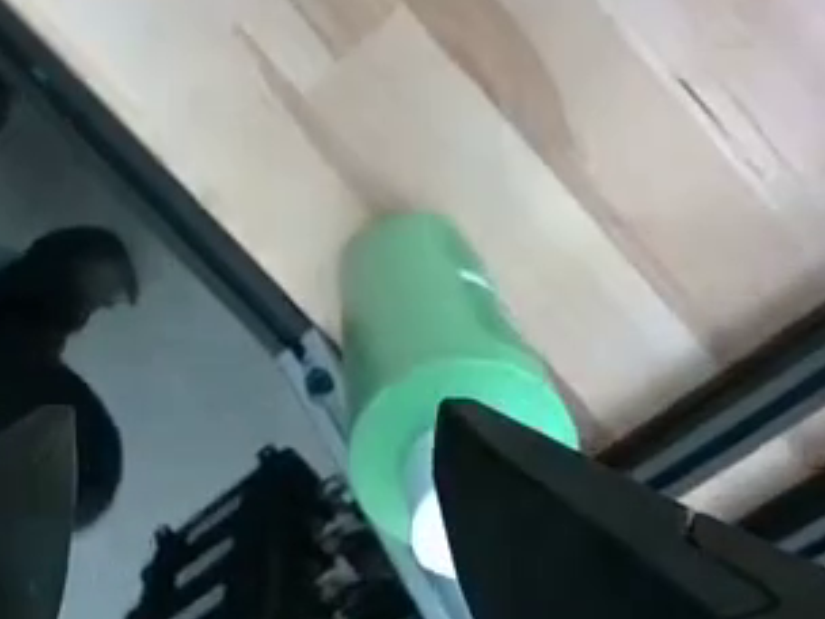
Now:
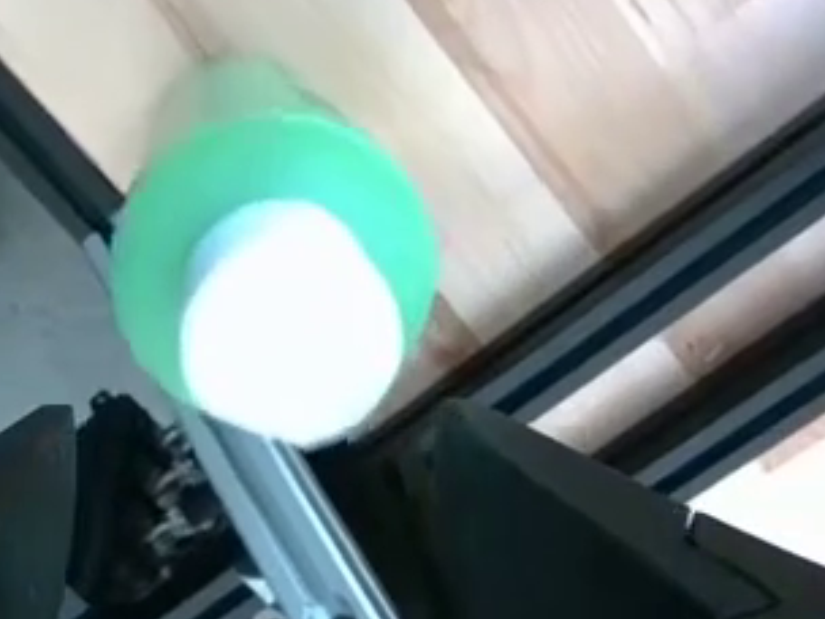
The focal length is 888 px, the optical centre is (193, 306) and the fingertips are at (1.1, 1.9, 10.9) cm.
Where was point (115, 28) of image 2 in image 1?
[305, 192]
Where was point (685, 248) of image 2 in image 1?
[804, 362]
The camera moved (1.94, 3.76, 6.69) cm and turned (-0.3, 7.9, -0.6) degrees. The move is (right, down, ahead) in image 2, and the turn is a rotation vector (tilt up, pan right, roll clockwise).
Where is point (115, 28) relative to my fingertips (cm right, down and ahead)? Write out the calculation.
In image 1: (305, 192)
Lens distortion: small
With the camera's turn undone = (305, 192) rotated by (0.3, -7.9, 0.6) degrees = (183, 189)
Parallax in y = 189 - 28 = 161 px
Pixels from centre = 189 - 306 = -117 px
Depth = (focal length * move down - pixels from centre * move ahead) / parallax = (888 * 3.76 - (-117) * 6.69) / 161 = (3338.88 - (-782.73)) / 161 = 4121.61 / 161 = 25.6 cm
Right of the camera = (x - centre x) * depth / focal length = (115 - 193) * 25.6 / 888 = -2.2 cm
Down from the camera = (y - centre y) * depth / focal length = (28 - 306) * 25.6 / 888 = -8.0 cm
Offset = (right, down, depth) - fingertips = (-2.2, -8.0, 25.6) - (1.1, 1.9, 10.9) = (-3.3, -9.9, 14.7) cm
Would closing now pinch that exact spot? no
